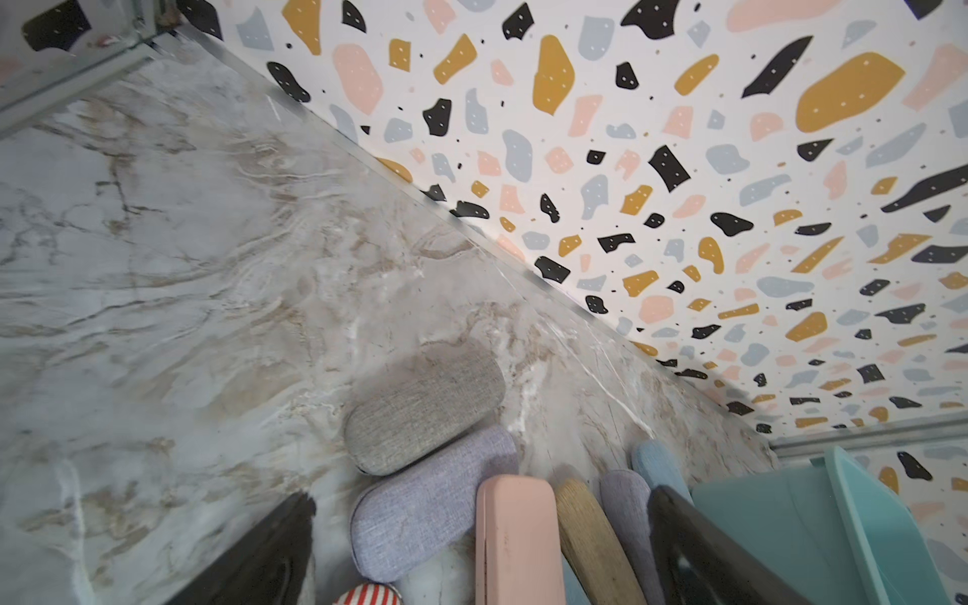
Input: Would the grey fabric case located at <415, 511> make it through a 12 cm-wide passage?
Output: yes
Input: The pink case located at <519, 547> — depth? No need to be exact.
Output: 26 cm
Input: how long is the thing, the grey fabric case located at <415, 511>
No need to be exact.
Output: 15 cm
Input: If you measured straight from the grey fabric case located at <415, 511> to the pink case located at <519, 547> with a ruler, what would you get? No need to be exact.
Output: 8 cm
